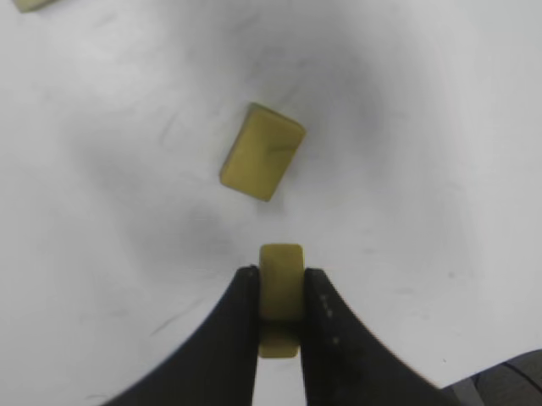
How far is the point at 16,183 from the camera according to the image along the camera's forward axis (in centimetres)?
15.2

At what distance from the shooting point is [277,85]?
0.501 ft

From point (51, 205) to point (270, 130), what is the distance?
87mm

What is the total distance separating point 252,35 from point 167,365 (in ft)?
0.361

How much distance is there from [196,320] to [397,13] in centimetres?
15.2

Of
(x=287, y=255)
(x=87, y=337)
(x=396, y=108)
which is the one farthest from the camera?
(x=87, y=337)

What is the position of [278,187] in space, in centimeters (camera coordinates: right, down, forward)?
(0.3, 0.0, 17.0)

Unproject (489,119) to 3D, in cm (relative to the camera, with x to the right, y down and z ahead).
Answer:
(9.0, -2.8, 17.4)

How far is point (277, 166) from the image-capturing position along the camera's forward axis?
0.496ft

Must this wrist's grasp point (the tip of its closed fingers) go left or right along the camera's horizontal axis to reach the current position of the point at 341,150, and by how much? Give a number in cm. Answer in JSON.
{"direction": "right", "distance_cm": 2.6}

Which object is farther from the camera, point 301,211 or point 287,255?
point 301,211

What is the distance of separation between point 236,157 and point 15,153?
7.7 cm

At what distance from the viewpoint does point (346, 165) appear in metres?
0.171

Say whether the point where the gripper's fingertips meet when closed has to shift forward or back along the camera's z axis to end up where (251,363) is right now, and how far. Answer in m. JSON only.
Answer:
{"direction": "back", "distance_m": 0.024}

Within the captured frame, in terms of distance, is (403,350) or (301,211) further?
(403,350)

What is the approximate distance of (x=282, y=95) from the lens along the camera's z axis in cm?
15.4

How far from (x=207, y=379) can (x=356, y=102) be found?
12.1 cm

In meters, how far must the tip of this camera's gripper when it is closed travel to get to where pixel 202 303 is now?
0.078

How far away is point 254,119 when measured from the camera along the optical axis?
0.481 ft

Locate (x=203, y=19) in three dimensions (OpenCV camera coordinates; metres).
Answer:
(-0.022, -0.056, 0.139)

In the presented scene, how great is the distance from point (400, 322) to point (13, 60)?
0.201 metres

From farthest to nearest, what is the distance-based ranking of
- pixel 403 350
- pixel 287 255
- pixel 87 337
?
pixel 403 350 > pixel 87 337 > pixel 287 255

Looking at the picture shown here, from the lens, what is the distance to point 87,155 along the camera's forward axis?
152mm

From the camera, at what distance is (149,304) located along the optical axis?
0.183 meters

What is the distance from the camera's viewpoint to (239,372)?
7.5 centimetres

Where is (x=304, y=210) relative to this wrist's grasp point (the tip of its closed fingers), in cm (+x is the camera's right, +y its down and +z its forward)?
(1.1, -2.6, 5.7)

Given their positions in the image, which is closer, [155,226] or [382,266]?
[155,226]
